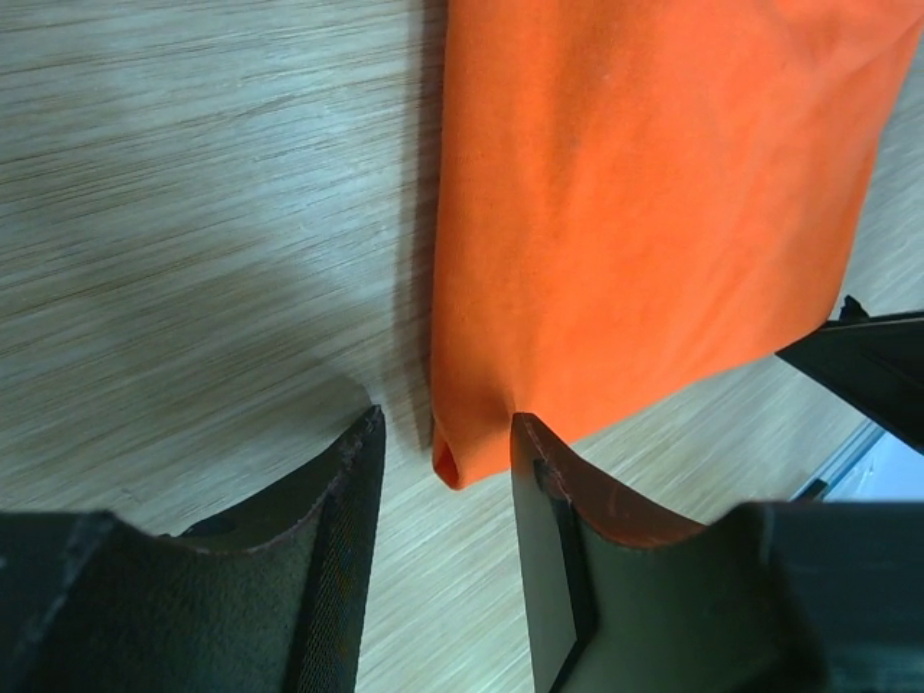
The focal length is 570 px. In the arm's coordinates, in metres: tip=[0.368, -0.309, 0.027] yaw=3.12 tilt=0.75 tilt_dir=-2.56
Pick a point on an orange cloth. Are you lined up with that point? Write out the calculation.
Orange cloth: at (659, 159)
Spot straight below the gripper: (440, 411)
Gap right in the image ~ 0.071 m
Gap up in the image ~ 0.060 m
Image right, in the arm's axes = (cos(yaw), sin(yaw)) = (cos(3.12), sin(3.12)) = (-1.000, 0.022)
Image up, in the arm's axes = (-sin(yaw), cos(yaw)) = (-0.022, -1.000)
Move = gap right * image right + gap up * image up = 0.071 * (-1.000, 0.022) + 0.060 * (-0.022, -1.000) = (-0.072, -0.058) m
Target = tip + move = (0.368, -0.309) + (-0.072, -0.058) = (0.296, -0.367) m
Distance to move = sqrt((-0.072)**2 + (-0.058)**2) = 0.092 m
Lined up (within 0.02 m)? 0.092 >= 0.02, so no
